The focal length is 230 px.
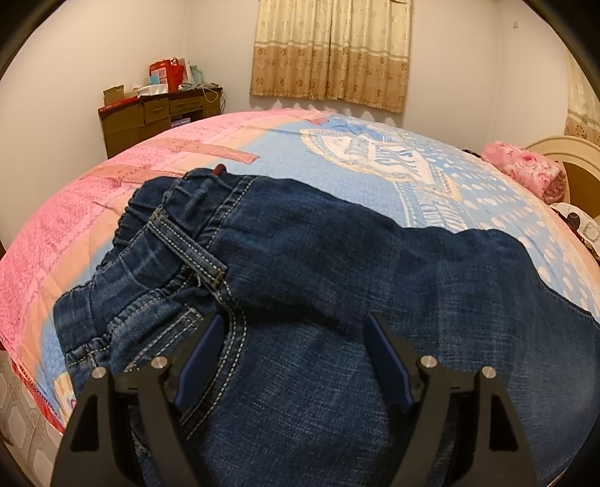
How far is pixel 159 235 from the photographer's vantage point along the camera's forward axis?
12.5cm

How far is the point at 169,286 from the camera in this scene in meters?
0.116

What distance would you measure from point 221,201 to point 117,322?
0.097 metres

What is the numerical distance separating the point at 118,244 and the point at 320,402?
160 mm

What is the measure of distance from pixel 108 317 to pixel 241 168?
23.8 centimetres

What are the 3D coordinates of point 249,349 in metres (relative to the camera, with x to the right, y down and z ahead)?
(-0.020, 0.044, 0.101)

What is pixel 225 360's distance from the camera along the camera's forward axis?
0.317ft

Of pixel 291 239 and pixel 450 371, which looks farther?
pixel 291 239

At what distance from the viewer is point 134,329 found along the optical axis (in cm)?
9.4

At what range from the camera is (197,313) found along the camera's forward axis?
0.112m

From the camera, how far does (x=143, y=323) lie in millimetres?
98

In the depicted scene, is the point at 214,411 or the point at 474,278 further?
the point at 474,278

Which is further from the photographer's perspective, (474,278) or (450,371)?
(474,278)

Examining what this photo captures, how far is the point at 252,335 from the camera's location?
105mm

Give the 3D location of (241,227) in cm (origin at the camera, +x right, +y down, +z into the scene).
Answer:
(-3.0, -1.6, 13.0)

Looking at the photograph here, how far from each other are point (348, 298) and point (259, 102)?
8.002ft

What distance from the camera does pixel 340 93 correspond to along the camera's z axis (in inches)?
63.60
